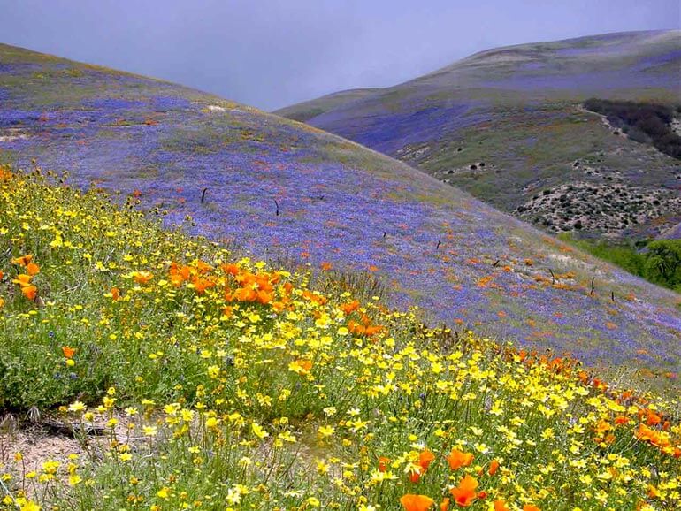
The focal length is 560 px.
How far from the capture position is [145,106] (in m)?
32.2

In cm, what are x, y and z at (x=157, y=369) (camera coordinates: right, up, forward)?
(-130, -81, 400)

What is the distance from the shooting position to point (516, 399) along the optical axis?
4.61 m

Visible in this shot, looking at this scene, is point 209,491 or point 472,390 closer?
point 209,491

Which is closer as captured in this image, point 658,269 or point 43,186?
point 43,186

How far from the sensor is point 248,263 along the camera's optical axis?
21.0 ft

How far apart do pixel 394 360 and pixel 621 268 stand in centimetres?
2743

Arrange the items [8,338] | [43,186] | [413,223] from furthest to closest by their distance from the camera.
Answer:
[413,223] > [43,186] > [8,338]

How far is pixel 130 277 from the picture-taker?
483 centimetres

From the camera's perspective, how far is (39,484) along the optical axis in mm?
2975

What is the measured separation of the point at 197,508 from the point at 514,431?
2515 mm

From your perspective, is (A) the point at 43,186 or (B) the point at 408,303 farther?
(B) the point at 408,303

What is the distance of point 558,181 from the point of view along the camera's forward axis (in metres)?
46.6

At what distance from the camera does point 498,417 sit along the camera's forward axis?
4.28 meters

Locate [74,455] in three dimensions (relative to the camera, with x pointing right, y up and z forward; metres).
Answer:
(-1.22, -0.92, 2.59)

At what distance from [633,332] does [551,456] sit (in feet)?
46.5

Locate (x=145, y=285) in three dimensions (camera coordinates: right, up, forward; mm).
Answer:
(-1793, -272, 5168)

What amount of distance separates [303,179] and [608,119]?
1766 inches

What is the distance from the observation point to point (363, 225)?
64.4ft

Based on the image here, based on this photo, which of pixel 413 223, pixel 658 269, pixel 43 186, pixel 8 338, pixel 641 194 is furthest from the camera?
pixel 641 194

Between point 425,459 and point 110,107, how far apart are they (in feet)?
107

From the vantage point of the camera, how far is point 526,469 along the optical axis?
3746 mm

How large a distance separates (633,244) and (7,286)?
41.0 metres
